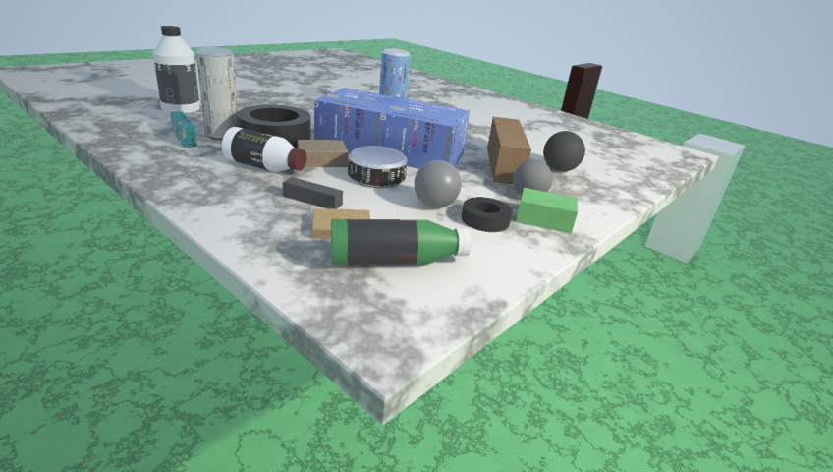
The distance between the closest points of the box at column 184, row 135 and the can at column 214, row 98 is 2 cm.
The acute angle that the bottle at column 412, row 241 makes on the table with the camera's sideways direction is 10°.
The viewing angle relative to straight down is 61°.
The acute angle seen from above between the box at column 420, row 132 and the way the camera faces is 75°.
